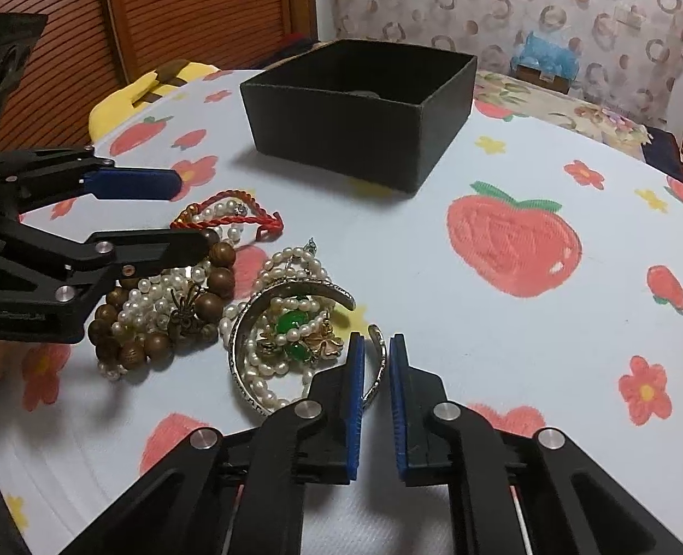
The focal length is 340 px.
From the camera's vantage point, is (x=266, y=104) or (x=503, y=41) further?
(x=503, y=41)

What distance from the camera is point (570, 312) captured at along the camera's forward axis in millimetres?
132

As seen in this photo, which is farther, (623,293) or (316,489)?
(623,293)

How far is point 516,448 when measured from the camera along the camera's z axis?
0.069m

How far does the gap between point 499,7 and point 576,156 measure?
1.886 m

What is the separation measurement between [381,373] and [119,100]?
0.741 metres

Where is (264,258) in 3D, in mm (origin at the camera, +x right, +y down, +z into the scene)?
(-40, -9, 171)

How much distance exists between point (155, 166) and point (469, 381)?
0.285 metres

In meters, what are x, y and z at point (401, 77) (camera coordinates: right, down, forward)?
(0.048, -0.170, 0.248)

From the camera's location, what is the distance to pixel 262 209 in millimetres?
192

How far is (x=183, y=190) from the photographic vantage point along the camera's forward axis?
0.220 meters

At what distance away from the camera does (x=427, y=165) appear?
190 mm

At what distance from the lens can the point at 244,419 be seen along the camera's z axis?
12.2 centimetres

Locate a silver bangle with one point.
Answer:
(247, 330)

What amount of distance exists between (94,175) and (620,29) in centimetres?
217.6

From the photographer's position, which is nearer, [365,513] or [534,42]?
[365,513]

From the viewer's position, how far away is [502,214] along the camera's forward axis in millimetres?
174

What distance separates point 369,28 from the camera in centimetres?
176.7
